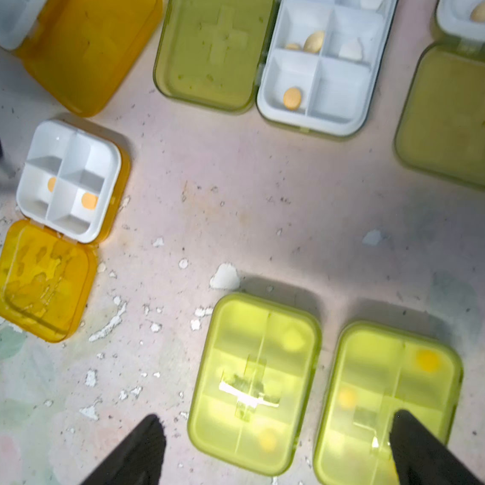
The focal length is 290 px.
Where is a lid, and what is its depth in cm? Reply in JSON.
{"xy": [262, 348], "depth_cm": 17.5}
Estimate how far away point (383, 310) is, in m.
0.183
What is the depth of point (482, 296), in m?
0.175
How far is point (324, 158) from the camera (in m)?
0.187
